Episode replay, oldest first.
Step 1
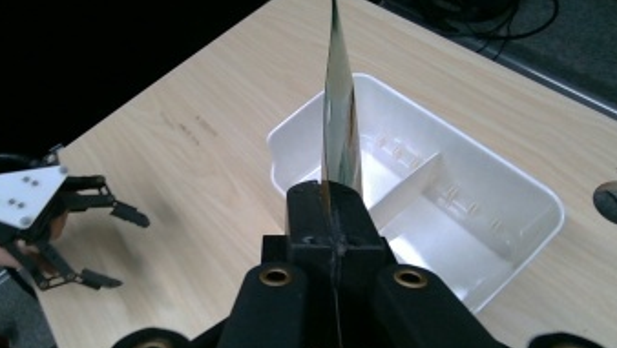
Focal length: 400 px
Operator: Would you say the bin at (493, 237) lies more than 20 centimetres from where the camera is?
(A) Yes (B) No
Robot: A
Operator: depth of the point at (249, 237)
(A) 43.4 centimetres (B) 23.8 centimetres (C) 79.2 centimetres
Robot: A
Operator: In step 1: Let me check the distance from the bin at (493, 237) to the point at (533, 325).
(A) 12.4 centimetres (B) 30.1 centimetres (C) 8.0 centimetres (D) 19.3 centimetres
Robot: C
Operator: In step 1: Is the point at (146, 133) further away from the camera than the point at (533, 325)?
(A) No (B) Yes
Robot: B
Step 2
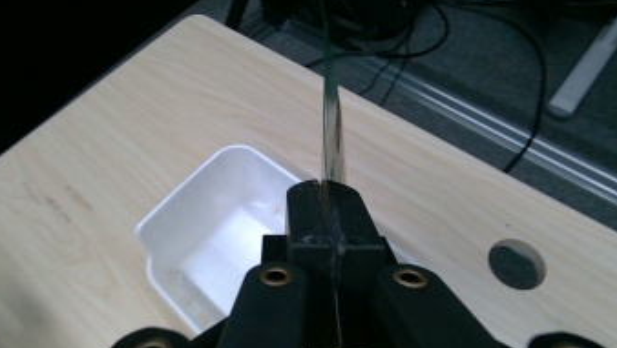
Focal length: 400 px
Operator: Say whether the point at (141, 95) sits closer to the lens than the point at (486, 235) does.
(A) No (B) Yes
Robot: A
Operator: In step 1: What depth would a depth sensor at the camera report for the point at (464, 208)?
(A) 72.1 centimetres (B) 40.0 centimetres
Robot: B
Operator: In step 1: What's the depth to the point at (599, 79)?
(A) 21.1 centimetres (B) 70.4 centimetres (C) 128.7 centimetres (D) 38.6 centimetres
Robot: C
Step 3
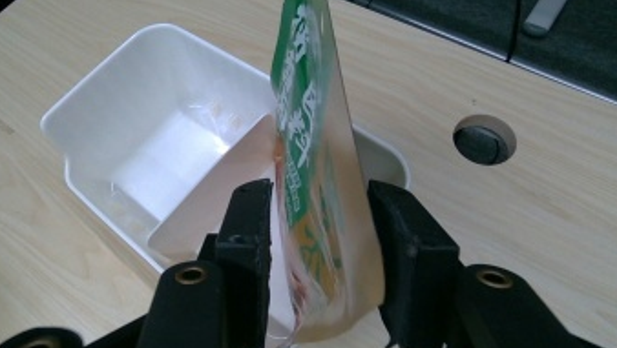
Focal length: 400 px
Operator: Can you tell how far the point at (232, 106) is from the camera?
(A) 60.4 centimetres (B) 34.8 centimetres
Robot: B
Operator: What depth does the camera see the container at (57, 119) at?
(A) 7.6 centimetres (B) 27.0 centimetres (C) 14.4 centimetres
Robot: B
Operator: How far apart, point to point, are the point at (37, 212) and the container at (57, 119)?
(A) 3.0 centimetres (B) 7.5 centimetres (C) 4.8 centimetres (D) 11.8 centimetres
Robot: D
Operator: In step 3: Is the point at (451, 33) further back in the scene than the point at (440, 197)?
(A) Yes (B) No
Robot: A
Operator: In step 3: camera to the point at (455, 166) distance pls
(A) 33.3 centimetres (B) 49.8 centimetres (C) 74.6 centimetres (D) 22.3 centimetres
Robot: A
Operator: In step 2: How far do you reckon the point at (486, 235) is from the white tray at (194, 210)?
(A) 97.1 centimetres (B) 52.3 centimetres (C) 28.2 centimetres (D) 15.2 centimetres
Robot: C
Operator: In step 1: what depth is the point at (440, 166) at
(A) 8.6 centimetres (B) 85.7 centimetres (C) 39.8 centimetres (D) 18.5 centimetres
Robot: C
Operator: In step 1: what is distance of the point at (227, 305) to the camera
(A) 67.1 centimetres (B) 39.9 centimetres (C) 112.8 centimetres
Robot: B
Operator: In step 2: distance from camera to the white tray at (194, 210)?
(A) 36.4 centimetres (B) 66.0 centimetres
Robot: A
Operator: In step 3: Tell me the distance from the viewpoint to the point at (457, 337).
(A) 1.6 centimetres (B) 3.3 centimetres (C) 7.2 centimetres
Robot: C
